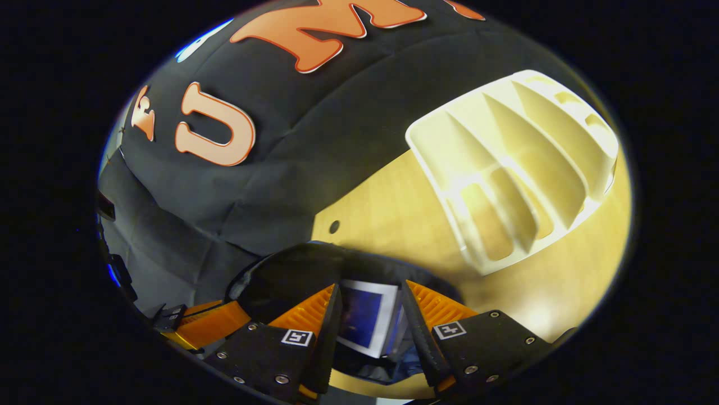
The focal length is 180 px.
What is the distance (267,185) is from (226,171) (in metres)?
0.162

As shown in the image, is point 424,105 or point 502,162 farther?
point 424,105

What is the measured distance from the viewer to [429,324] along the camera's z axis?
0.246 feet

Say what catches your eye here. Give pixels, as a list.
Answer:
- white bookshelf (517, 163)
- white-edged blue book (365, 320)

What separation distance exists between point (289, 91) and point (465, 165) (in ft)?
1.350

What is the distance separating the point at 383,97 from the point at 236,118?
365mm

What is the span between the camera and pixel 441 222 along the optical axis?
314mm

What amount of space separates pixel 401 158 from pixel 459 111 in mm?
309

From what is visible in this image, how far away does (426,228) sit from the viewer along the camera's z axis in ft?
1.089

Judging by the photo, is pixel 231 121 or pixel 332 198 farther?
pixel 332 198

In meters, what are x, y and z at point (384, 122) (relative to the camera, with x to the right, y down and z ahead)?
(0.060, -0.244, 0.404)

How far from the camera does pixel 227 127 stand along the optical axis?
0.327m

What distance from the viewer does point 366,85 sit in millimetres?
309

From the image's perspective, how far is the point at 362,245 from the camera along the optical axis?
0.442m

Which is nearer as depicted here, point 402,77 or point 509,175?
point 509,175

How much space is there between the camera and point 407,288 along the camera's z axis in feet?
0.421

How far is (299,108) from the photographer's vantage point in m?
0.340

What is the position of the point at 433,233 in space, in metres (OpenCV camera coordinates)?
(0.137, 0.056, 0.314)
